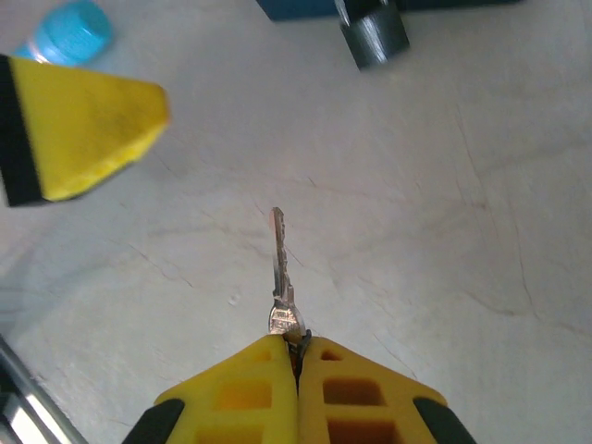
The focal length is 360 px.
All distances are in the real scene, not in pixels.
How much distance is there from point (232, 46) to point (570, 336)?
27.8cm

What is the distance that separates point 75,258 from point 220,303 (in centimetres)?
16.4

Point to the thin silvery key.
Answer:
[279, 264]

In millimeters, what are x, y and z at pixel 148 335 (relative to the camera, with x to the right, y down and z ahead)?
(-108, 84, 272)

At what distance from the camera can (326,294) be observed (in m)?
0.22

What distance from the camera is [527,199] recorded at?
0.587 feet

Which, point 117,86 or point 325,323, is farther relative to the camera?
point 325,323

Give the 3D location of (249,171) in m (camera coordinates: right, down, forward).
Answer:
(-0.030, -0.036, 0.254)

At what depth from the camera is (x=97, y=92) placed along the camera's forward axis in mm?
144

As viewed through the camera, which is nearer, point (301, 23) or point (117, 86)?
point (117, 86)

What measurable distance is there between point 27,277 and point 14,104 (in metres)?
0.27

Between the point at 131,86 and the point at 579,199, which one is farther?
the point at 579,199

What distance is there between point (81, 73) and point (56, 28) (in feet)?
0.77

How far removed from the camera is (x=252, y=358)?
78mm

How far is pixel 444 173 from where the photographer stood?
198 mm

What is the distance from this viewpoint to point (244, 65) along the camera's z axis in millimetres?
270

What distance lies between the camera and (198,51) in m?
0.29

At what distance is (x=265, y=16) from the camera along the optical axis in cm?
26.7

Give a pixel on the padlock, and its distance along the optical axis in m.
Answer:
(372, 38), 0.205 m
